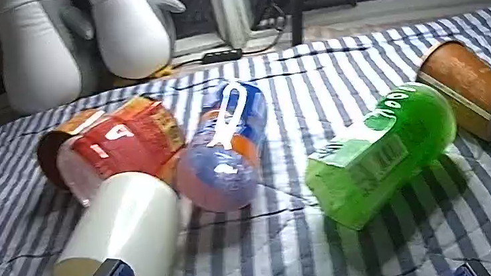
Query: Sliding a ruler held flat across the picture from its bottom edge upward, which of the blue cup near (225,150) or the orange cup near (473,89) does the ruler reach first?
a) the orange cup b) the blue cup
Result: b) the blue cup
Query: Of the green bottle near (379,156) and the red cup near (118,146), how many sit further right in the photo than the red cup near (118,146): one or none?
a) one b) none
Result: a) one
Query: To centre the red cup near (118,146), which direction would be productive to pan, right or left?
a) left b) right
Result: a) left
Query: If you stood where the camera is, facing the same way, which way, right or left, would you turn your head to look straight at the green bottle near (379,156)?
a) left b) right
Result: b) right
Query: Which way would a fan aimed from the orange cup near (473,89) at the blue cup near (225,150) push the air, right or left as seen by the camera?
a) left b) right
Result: a) left
